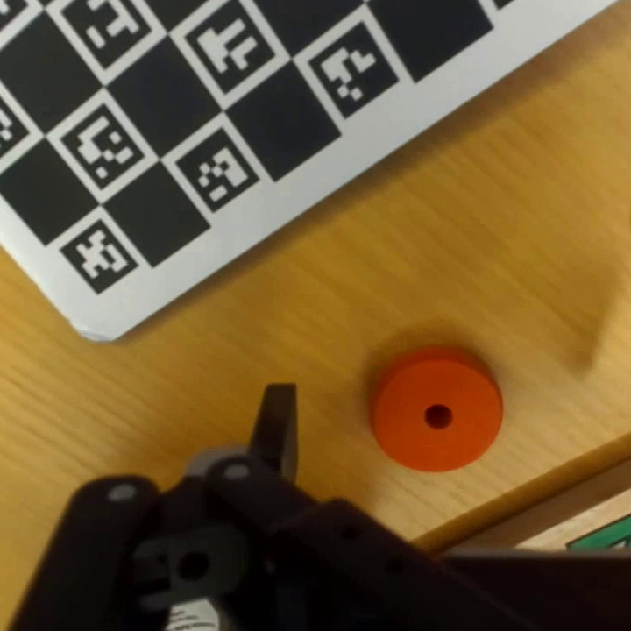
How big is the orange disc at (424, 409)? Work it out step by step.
Real size ~ 3.6 cm
Opposite edges: (372, 409), (501, 409)
Size in pixels = 501 - 372 = 129 px
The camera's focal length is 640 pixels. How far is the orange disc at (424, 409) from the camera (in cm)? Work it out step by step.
Distance = focal length * real size / size in pixels = 640 * 3.6 / 129 = 17.9 cm
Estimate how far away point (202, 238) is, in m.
0.162
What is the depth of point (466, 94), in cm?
14.4
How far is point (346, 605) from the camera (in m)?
0.083
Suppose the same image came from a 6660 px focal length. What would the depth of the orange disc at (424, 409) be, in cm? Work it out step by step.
Distance = focal length * real size / size in pixels = 6660 * 3.6 / 129 = 185.9 cm
